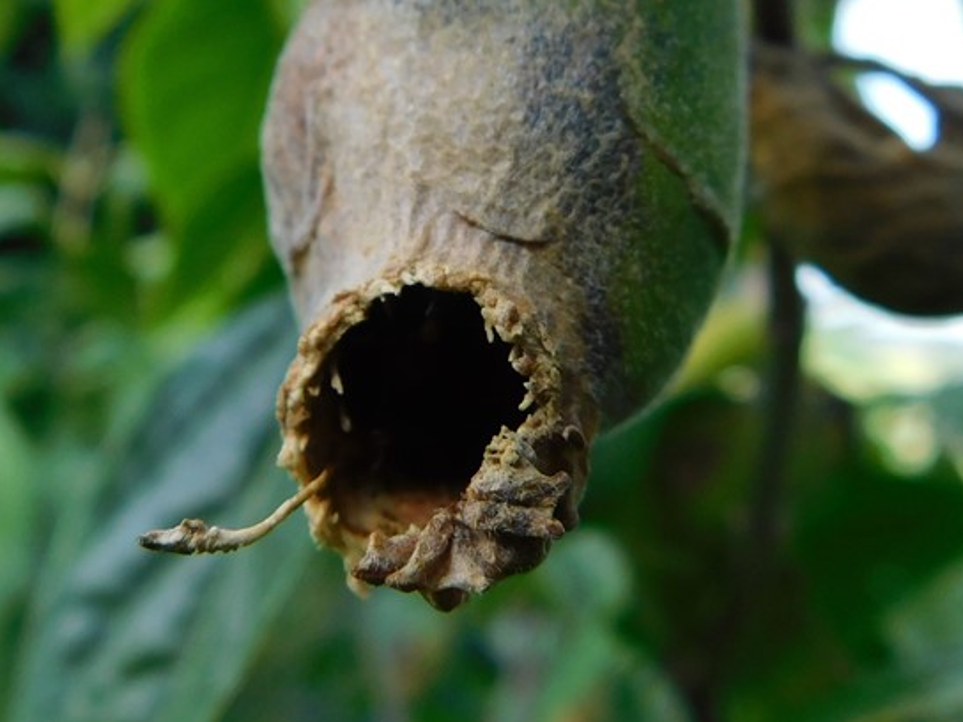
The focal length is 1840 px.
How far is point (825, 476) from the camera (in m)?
0.180
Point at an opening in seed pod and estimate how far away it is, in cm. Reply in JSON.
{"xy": [409, 407], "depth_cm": 9.2}
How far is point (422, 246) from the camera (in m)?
0.088
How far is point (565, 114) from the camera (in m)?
0.091
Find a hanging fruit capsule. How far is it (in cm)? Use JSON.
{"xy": [503, 156], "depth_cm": 8.9}
